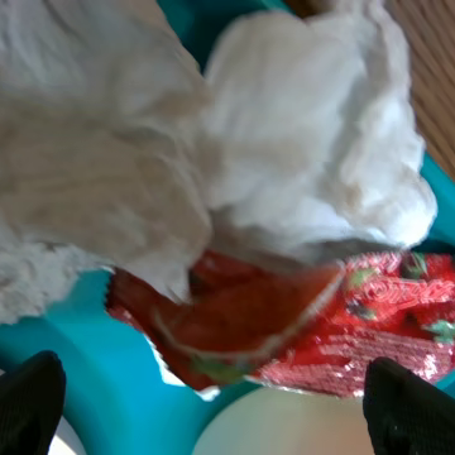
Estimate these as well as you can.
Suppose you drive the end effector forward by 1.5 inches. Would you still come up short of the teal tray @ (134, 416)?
yes

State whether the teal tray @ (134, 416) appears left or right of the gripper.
left

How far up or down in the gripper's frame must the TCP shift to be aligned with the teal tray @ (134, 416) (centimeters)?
down: 7.4 centimeters

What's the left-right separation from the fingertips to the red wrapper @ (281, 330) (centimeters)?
right: 1.9 centimeters

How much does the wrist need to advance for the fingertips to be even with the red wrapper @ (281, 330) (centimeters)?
1.8 centimeters

